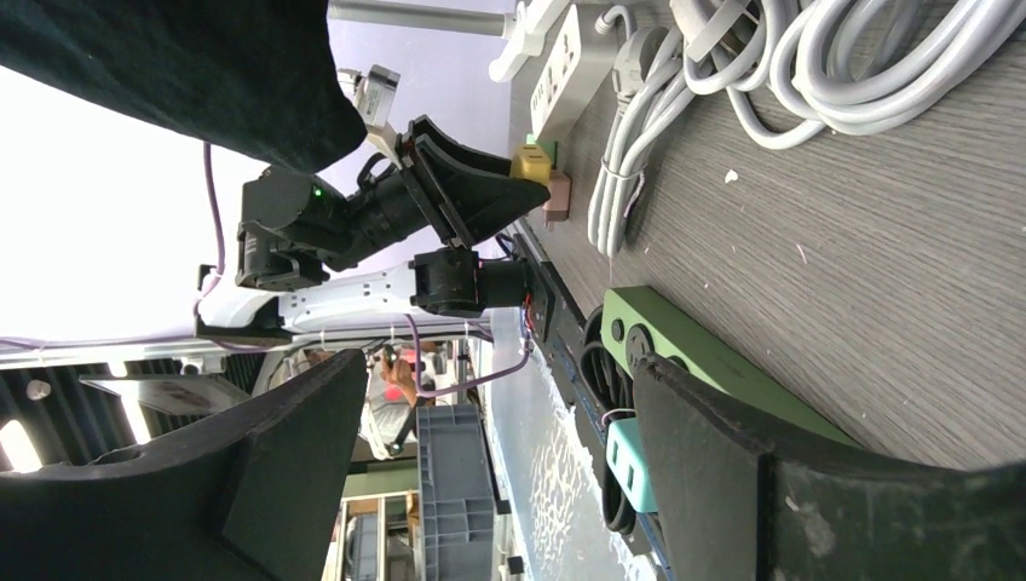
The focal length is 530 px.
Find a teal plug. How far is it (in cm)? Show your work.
Position in the image: (624, 454)
Edge pixels: (617, 420), (638, 512)
Apparent size = √((638 - 617)² + (512 - 420)²) = 94 px
Real size ≈ 4.0 cm
Distance = focal length × real size / apparent size = 530 × 4.0 / 94 = 22.6 cm
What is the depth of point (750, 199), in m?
0.256
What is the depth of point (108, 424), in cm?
282.6
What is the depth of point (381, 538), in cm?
463.1
